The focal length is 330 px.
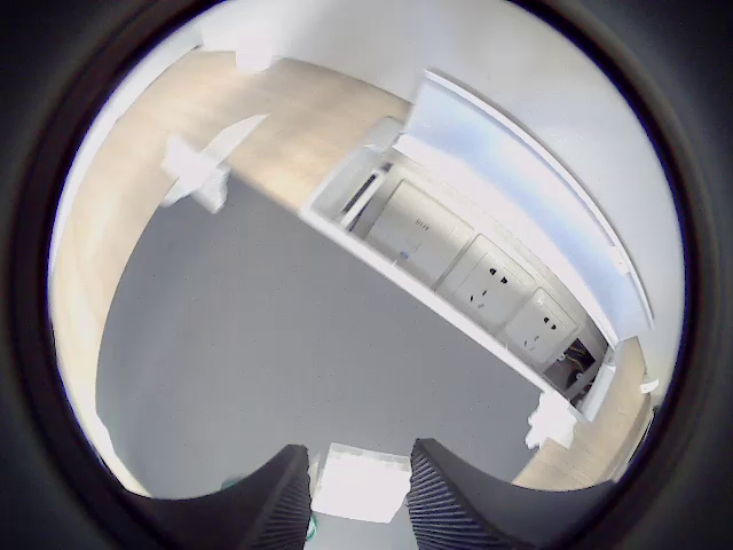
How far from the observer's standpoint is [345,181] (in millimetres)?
221

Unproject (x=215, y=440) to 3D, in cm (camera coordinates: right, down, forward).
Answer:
(-11.4, 11.6, 18.0)

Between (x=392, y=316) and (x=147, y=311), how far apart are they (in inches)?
7.49

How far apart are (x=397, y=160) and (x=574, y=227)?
0.614 ft

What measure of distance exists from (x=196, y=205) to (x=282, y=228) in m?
0.078

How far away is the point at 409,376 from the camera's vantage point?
20.1 centimetres

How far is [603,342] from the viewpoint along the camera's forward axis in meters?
0.296

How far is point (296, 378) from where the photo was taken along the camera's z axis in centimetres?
19.4

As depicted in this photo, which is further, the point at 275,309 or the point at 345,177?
the point at 345,177

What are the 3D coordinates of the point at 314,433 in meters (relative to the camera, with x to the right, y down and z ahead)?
(-0.036, 0.099, 0.190)

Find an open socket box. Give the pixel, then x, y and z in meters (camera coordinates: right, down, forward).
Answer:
(480, 276), at (0.112, -0.007, 0.315)

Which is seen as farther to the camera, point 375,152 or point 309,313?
point 375,152

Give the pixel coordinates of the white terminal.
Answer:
[360, 480]

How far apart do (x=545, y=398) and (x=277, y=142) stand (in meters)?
0.295

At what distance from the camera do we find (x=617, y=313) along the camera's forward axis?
20.3 centimetres

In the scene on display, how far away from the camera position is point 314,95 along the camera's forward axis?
0.742 ft

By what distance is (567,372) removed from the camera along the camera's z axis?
0.351 metres

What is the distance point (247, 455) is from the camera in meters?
0.182
